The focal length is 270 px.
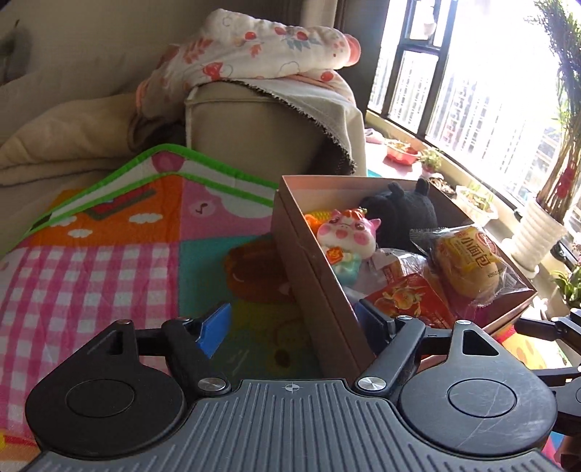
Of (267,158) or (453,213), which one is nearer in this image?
(453,213)

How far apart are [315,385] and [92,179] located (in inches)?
23.16

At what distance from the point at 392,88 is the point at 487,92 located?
126.5cm

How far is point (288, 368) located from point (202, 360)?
0.397 feet

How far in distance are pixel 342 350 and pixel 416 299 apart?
0.248ft

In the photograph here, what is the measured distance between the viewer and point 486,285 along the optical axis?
179mm

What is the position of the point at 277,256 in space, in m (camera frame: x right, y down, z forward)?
(-0.014, 0.016, 0.261)

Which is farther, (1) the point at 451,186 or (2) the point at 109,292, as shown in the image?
(1) the point at 451,186

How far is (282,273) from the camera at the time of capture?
0.245 metres

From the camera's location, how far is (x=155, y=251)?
0.242 metres

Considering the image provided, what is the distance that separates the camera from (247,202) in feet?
1.065

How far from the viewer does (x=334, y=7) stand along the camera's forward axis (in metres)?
0.519

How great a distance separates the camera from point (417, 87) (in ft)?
7.561

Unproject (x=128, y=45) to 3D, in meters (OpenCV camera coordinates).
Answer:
(-0.639, -0.764, 0.713)

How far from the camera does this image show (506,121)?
1.526 metres

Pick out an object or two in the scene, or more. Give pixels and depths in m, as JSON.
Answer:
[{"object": "pink pig toy", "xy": [345, 236], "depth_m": 0.211}, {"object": "open pink cardboard box", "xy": [320, 287], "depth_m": 0.173}, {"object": "colourful play mat", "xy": [109, 261], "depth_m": 0.218}, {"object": "black plush", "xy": [399, 214], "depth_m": 0.250}, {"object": "bagged bun", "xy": [468, 261], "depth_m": 0.191}, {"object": "flowered blanket", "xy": [261, 65], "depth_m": 0.347}]

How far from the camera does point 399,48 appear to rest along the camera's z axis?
2.335 metres

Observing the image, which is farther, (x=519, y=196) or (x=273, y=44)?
(x=519, y=196)
